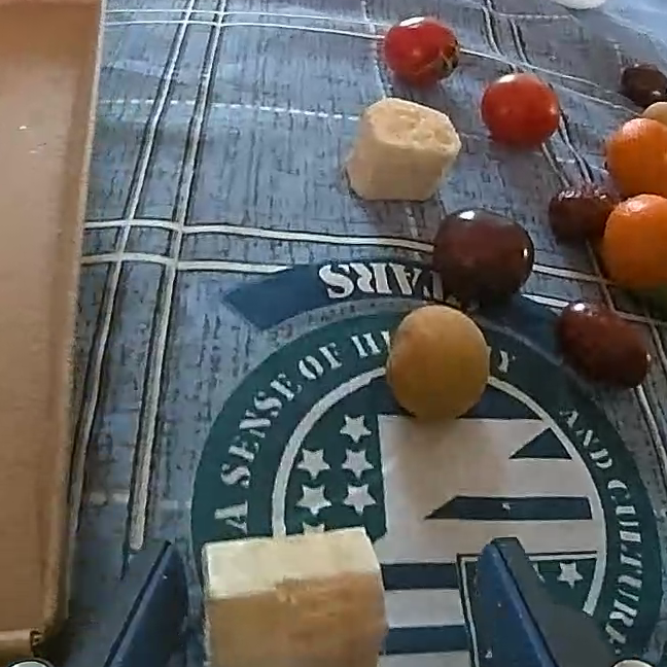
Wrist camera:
- the small tan ball at pixel column 437, row 351 real width: 25 mm.
